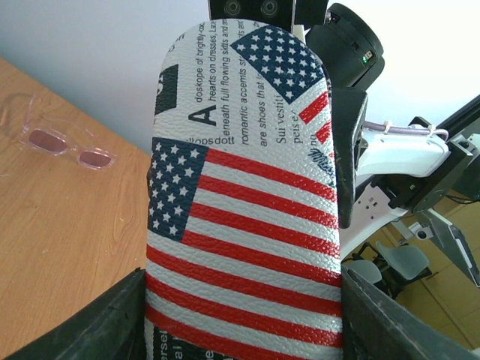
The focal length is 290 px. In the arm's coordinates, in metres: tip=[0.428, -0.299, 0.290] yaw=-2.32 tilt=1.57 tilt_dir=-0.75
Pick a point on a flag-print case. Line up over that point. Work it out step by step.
Flag-print case: pixel (242, 268)
Spot straight below the gripper: (241, 288)
Error right in the picture ≈ -0.013 m
Error up in the picture ≈ -0.012 m (as if seen from straight overhead; perspective puts the point's pixel above the landing spot)
Picture right, in the arm's axes = (cos(yaw), sin(yaw)) = (cos(-2.32), sin(-2.32)) = (-0.681, -0.732)
Picture up, in the arm's axes = (-sin(yaw), cos(yaw)) = (0.732, -0.681)
Move = error right × picture right + error up × picture up = -0.013 × (-0.681, -0.732) + (-0.012) × (0.732, -0.681) = (0.000, 0.018) m
New position = tip + move = (0.428, -0.299) + (0.000, 0.018) = (0.428, -0.281) m
Length of the move = √(0.000² + 0.018²) = 0.018 m
Lined up before moving (within 0.02 m)? 0.018 < 0.02, so yes
